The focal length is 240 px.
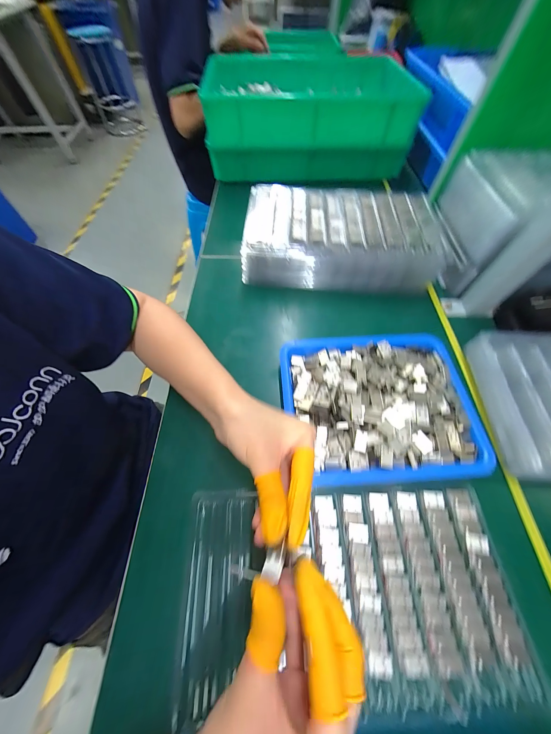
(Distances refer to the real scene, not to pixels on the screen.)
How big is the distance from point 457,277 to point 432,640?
0.449 m

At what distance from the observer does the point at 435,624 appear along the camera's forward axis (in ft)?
0.672

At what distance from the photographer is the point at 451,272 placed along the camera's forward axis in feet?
1.289

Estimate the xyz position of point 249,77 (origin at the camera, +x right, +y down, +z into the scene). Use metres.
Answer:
(-0.061, -0.709, 0.599)

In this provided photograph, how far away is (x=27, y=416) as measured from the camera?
0.191 meters

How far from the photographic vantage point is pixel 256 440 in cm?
19.1

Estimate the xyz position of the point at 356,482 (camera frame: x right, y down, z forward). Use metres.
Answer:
(0.082, 0.116, 0.243)

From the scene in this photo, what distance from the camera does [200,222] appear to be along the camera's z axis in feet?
3.595

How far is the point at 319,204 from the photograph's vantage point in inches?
15.35

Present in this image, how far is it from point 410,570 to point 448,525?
2.28 inches

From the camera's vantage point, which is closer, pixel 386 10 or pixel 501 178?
pixel 501 178

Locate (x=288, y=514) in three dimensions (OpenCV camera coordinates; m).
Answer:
(0.010, 0.100, 0.165)

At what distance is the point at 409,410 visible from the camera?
264mm

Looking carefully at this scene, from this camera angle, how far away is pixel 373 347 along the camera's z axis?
316 millimetres

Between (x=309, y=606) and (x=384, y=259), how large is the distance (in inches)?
15.41

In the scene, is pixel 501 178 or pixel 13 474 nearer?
pixel 13 474

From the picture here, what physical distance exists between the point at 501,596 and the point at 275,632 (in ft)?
0.725

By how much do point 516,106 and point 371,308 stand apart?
0.332 m

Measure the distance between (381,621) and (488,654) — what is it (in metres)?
0.086

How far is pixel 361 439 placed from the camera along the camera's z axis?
0.841 ft

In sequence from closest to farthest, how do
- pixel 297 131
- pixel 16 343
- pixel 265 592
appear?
pixel 265 592, pixel 16 343, pixel 297 131

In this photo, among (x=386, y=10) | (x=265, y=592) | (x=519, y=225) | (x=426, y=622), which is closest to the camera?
(x=265, y=592)

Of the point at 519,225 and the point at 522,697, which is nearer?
the point at 522,697
